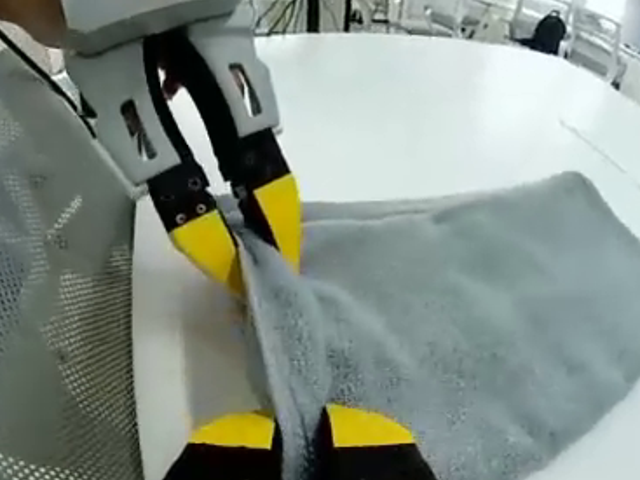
- front-most of pixel (82,407), pixel (117,248): Pixel (82,407).
- depth of pixel (175,276): 21.8 cm.
- measured depth of pixel (361,398): 14.8 cm.
- foreground pick, pixel (269,274) vs pixel (316,367): Pixel (316,367).
- pixel (372,349) camera depth: 16.6 cm.
